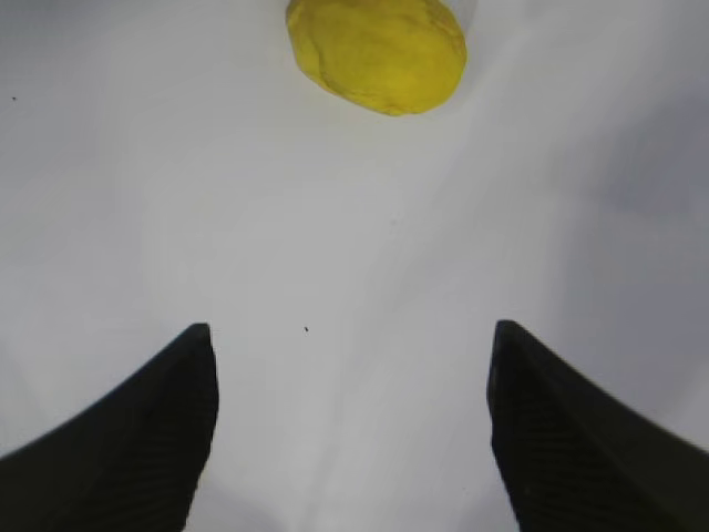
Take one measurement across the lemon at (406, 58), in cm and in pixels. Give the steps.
Real size ≈ 6.4 cm
Edges: (295, 58), (468, 58)
Size in the image = 468 - 295 = 173 px
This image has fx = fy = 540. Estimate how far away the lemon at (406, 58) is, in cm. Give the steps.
Distance = focal length × real size / size in the image = 540 × 6.4 / 173 = 20.0 cm
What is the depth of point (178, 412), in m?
0.10
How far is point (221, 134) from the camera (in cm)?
22.7
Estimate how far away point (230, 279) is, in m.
0.25
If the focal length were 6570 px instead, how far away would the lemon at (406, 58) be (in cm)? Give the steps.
Distance = focal length × real size / size in the image = 6570 × 6.4 / 173 = 243.1 cm
